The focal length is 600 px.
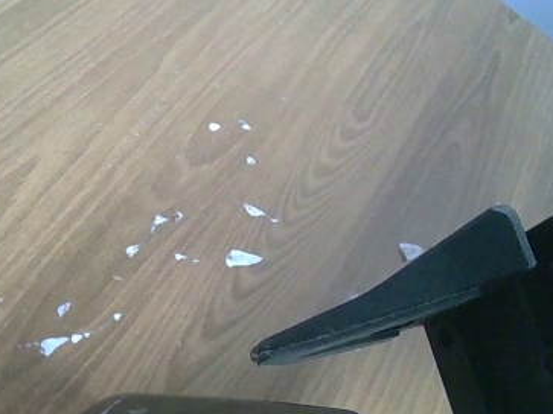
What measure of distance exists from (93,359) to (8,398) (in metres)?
0.042

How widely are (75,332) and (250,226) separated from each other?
0.397 feet

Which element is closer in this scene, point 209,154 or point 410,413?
point 410,413

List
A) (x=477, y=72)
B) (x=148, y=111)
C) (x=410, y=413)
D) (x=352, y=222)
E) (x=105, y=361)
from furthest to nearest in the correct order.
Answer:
(x=477, y=72)
(x=352, y=222)
(x=148, y=111)
(x=410, y=413)
(x=105, y=361)

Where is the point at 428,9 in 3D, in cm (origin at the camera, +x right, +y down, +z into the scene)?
(13.1, -17.1, 54.7)

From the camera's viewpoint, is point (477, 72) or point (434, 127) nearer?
point (434, 127)

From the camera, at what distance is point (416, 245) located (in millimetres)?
402

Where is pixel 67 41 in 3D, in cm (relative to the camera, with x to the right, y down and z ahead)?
(-12.9, -10.2, 36.5)

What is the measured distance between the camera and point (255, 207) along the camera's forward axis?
36.1cm

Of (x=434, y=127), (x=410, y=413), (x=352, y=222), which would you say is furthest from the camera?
(x=434, y=127)

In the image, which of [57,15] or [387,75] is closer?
[57,15]

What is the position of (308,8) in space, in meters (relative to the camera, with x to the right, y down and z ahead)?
(0.024, -0.153, 0.478)

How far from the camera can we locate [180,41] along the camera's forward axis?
40.4 centimetres

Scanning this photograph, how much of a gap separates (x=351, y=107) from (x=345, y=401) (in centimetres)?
21.3

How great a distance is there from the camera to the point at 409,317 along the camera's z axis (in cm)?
16.2

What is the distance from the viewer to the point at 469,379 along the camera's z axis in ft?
0.632

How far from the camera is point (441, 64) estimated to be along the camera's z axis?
1.685 ft

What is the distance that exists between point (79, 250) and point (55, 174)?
4.7 cm

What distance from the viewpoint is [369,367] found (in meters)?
0.340

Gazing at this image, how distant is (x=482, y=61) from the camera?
1.776 ft

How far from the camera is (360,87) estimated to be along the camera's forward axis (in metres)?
0.457

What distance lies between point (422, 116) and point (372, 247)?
5.36 inches

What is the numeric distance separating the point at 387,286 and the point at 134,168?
213 mm
